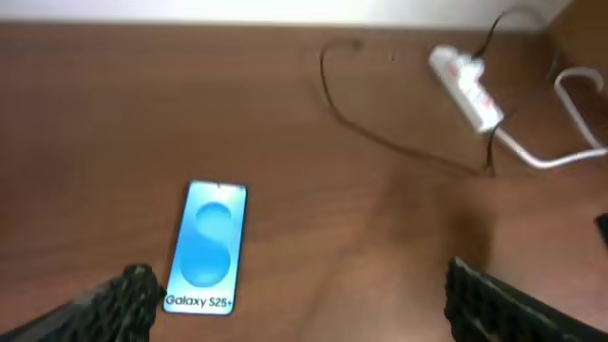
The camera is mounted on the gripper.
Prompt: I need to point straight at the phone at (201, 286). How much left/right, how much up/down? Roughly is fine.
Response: You'd go 113 mm left and 191 mm down.

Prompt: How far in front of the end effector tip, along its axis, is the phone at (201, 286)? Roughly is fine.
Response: The phone at (201, 286): 178 mm.

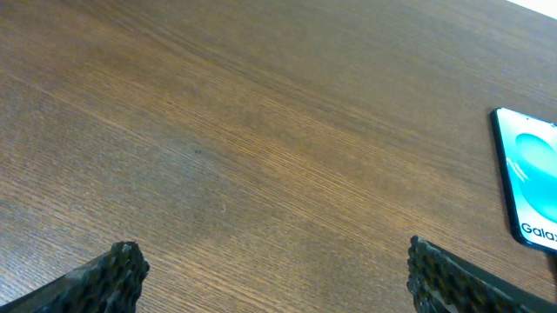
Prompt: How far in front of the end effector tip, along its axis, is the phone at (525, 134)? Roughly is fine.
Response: The phone at (525, 134): 205 mm.

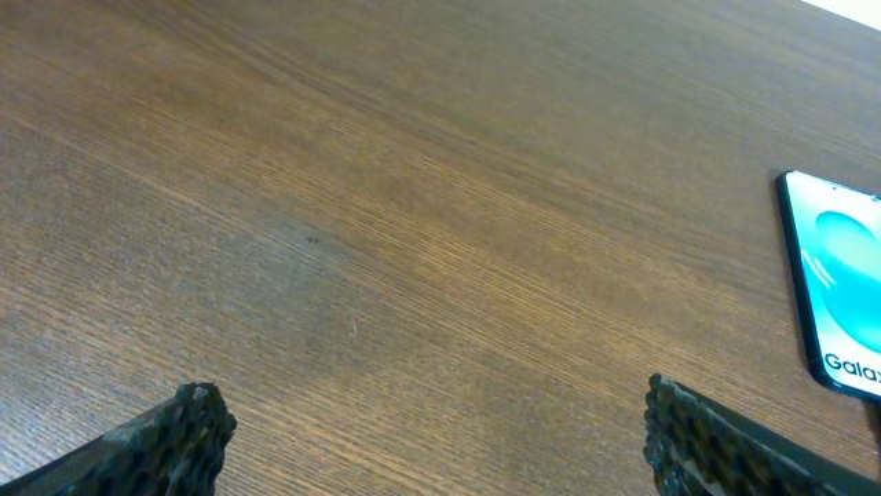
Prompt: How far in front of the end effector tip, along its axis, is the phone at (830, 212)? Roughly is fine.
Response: The phone at (830, 212): 204 mm.

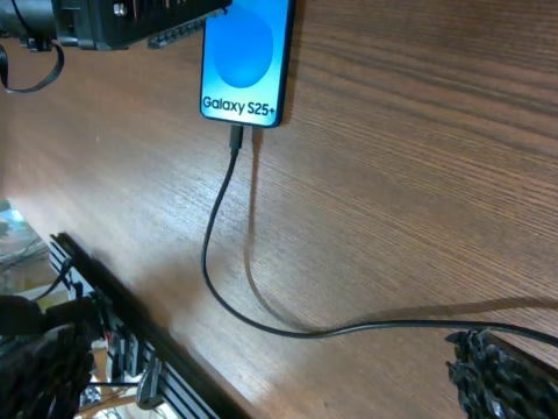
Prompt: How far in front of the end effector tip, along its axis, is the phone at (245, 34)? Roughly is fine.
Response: The phone at (245, 34): 251 mm.

